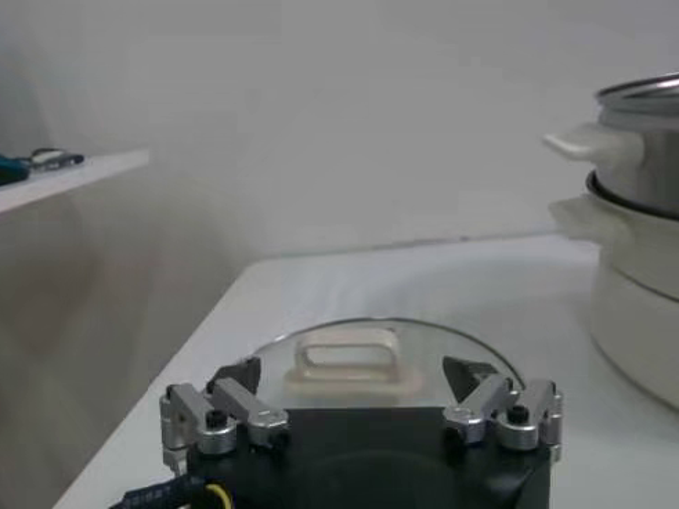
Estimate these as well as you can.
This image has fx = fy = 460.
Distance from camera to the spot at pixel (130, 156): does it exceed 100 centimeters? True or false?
false

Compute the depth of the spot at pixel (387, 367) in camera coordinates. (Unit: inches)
approximately 14.4 inches

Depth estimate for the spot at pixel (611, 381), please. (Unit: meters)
approximately 0.372 meters

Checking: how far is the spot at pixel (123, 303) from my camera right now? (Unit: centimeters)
approximately 83.6 centimeters

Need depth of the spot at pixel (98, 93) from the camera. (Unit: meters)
approximately 0.712 meters

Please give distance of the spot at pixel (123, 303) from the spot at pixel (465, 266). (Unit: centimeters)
approximately 61.7 centimeters

